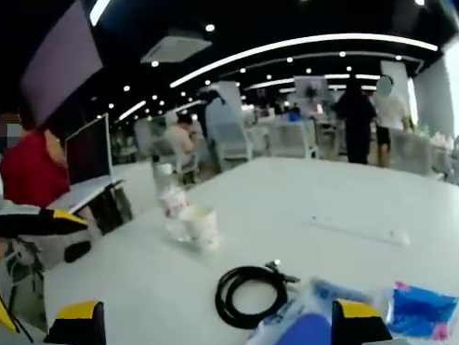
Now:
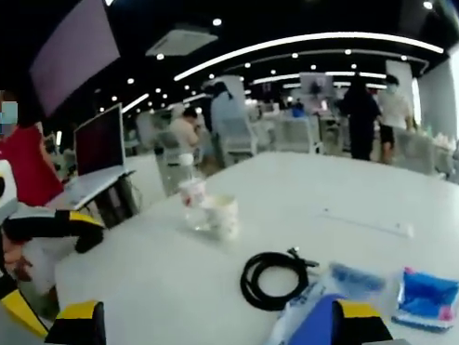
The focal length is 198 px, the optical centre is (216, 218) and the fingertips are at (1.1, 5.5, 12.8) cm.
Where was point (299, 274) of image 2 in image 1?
[278, 290]
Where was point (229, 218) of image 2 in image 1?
[207, 229]
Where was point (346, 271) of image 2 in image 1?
[328, 288]
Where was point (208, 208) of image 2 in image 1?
[186, 220]
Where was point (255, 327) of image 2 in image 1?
out of view
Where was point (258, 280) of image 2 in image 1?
[233, 296]
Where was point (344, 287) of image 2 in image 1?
[325, 306]
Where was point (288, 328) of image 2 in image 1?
out of view
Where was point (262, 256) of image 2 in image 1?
[239, 270]
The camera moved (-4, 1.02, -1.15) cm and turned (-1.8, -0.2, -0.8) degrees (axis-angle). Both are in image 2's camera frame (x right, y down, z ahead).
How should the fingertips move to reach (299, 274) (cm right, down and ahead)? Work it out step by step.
Match in image 1: (278, 290)
Lens distortion: too large to triangulate
Depth ≈ 27.9 cm
Right of the camera ≈ 12.9 cm
Down from the camera ≈ 8.8 cm
Offset = (right, down, depth) − fingertips = (12.9, 8.8, 27.9) − (1.1, 5.5, 12.8) = (11.8, 3.3, 15.1) cm
Between the fingers? no
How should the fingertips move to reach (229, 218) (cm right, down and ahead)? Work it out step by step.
Match in image 1: (207, 229)
Lens distortion: small
Corrected for the turn = (207, 229) rotated by (1.8, 0.2, 0.8) degrees = (208, 223)
Parallax in x = 208 − 229 = -21 px
Pixels from centre = 208 − 216 = -8 px
Depth = (focal length × move right − pixels from centre × move ahead) / parallax = (198 × (-4) − (-8) × (-1.15)) / (-21) = (-792 − 9.2) / (-21) = -801.2 / (-21) = 38.2 cm
Right of the camera = (x − centre x) × depth / focal length = (229 − 216) × 38.2 / 198 = 2.5 cm
Down from the camera = (y − centre y) × depth / focal length = (218 − 218) × 38.2 / 198 = 0.0 cm
Offset = (right, down, depth) − fingertips = (2.5, 0.0, 38.2) − (1.1, 5.5, 12.8) = (1.4, -5.5, 25.4) cm
Between the fingers? no
